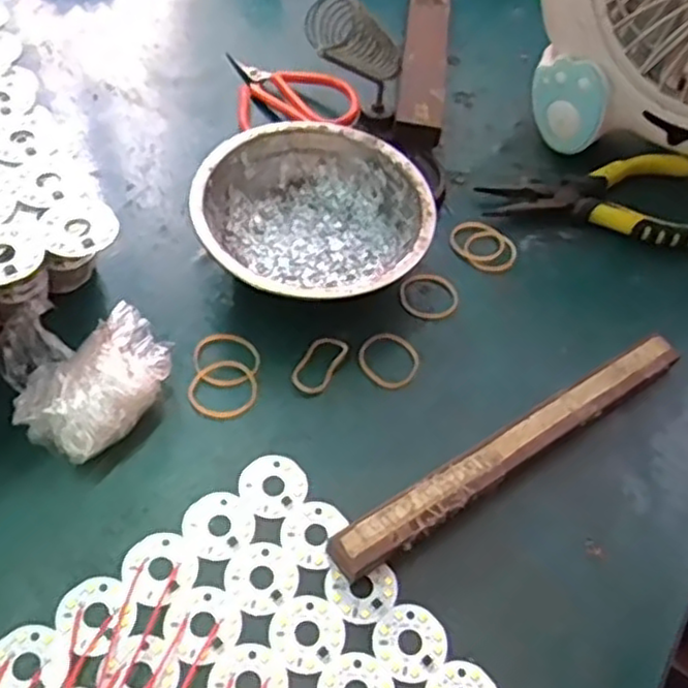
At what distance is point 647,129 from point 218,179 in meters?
0.273

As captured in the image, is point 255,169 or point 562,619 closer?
point 562,619

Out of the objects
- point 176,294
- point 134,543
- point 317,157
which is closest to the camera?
point 134,543

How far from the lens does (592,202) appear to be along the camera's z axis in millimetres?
449

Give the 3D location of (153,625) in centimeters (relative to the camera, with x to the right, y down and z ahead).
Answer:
(-7.8, 11.6, 29.6)

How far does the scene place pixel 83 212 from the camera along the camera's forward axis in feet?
0.998

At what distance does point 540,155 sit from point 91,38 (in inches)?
12.66

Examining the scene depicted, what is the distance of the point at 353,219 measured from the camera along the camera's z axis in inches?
17.14

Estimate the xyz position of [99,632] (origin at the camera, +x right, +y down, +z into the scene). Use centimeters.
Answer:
(-9.9, 11.7, 29.1)

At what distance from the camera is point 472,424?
1.197 ft

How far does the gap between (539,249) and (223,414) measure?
0.217 metres

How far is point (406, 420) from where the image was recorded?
364 mm

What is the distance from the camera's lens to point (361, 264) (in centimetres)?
41.8

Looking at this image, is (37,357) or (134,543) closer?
(134,543)

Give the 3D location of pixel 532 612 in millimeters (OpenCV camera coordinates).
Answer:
(84, 119, 318)

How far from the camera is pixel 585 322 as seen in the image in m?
0.412

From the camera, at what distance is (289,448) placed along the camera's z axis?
0.349 m

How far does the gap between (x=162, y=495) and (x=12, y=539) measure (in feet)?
0.211

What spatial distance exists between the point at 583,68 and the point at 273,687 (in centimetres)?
38.9

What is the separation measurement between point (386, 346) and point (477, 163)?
0.544 ft

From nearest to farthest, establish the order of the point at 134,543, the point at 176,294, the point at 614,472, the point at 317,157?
the point at 134,543 → the point at 614,472 → the point at 176,294 → the point at 317,157

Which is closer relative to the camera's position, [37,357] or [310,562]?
[310,562]

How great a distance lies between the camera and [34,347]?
0.361 meters
